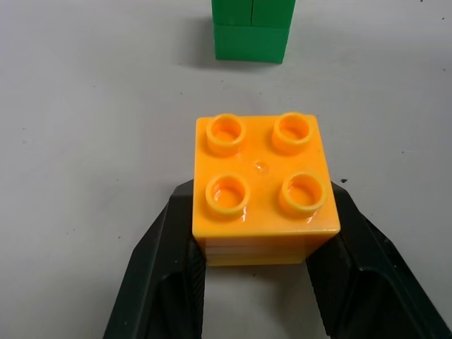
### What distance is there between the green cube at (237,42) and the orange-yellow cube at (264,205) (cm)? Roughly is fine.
~8 cm

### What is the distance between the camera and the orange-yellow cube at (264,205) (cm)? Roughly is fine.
The depth is 7 cm.

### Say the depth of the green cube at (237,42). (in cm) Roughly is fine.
Close to 12 cm.

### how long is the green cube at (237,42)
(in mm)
31 mm or so.

